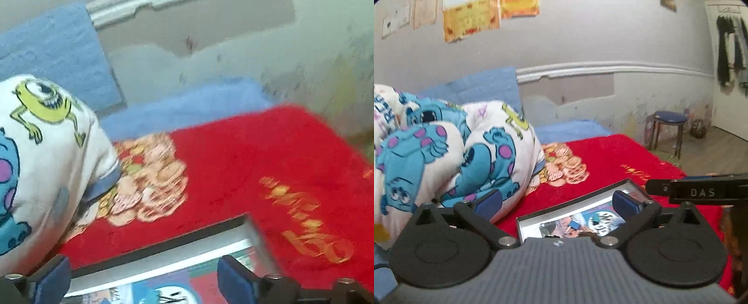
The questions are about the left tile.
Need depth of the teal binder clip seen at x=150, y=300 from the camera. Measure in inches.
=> The camera is 13.5 in from the teal binder clip seen at x=150, y=300.
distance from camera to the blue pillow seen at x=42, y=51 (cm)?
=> Roughly 101.1 cm.
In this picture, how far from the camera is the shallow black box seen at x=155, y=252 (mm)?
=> The camera is 381 mm from the shallow black box seen at x=155, y=252.
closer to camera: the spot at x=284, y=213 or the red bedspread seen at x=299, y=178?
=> The nearer one is the spot at x=284, y=213.
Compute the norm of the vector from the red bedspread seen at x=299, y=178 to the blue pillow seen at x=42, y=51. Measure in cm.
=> Estimated: 93.5 cm.
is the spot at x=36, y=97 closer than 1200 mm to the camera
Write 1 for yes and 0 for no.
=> 1
